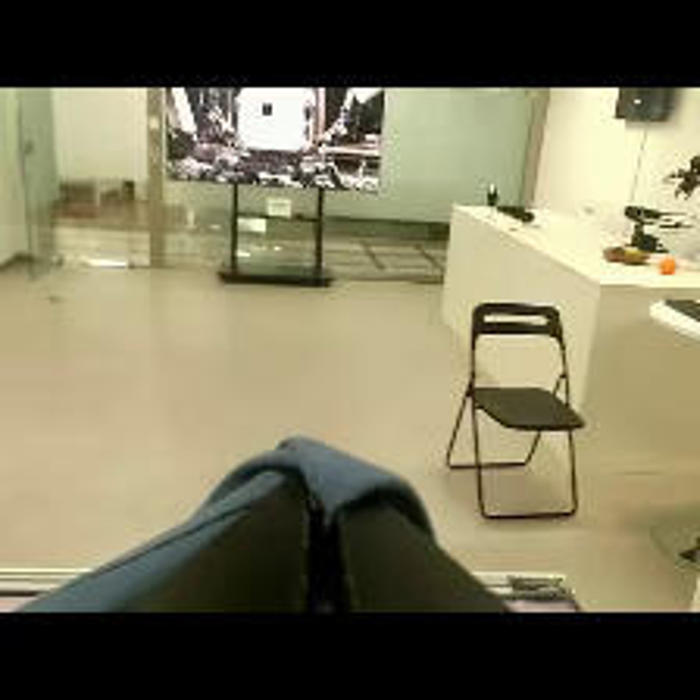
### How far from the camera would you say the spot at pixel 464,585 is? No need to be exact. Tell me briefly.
5 in, roughly.

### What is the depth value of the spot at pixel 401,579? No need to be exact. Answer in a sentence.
The camera is 5 in from the spot at pixel 401,579.

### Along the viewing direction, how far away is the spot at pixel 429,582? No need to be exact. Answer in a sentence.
It's roughly 5 in from the lens.

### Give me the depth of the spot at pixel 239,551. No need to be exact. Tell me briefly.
Close to 5 in.

